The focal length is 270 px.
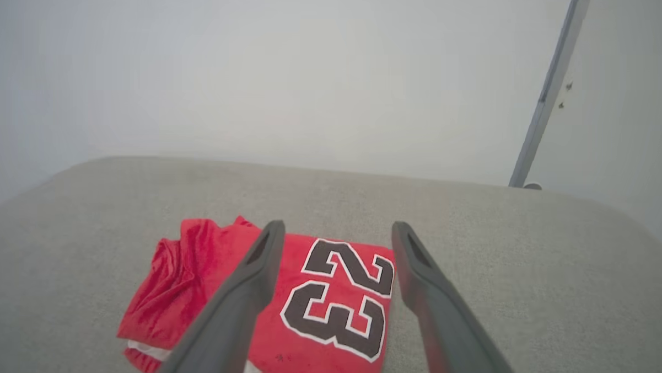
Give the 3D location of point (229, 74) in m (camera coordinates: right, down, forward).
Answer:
(-0.227, -0.251, 0.604)

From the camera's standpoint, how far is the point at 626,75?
44.2cm

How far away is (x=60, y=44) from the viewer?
61.5 cm

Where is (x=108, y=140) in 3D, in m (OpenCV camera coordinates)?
(-0.622, -0.129, 0.748)

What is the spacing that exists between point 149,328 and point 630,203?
893 mm

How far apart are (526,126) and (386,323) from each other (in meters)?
0.526

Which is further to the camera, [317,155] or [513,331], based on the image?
[317,155]

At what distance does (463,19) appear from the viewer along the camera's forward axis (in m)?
0.458

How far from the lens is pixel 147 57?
0.618 m

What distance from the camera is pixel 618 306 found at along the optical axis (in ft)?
0.807

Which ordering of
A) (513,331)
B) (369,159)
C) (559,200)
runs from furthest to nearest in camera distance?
(369,159), (559,200), (513,331)

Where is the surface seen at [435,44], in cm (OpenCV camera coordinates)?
(19.3, -26.2, 48.9)

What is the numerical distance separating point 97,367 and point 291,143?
20.65 inches

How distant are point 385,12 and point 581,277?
0.486m

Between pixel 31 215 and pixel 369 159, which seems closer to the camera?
pixel 31 215

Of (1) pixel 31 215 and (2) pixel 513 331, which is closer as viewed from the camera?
(2) pixel 513 331

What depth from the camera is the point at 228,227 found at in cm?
28.6

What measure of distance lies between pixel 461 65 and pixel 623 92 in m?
0.295

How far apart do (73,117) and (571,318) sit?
106.2cm

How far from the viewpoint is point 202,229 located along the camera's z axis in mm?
276

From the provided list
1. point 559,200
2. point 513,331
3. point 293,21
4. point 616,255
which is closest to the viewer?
point 513,331

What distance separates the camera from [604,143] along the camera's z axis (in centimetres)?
51.7

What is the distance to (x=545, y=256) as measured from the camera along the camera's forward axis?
0.301 meters
